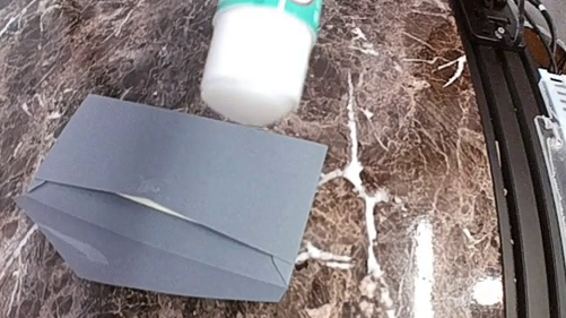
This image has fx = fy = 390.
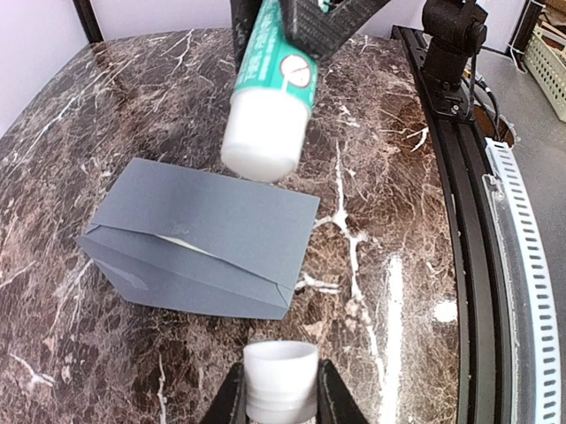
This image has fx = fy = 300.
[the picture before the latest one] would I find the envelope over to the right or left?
left
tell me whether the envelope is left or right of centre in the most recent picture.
left
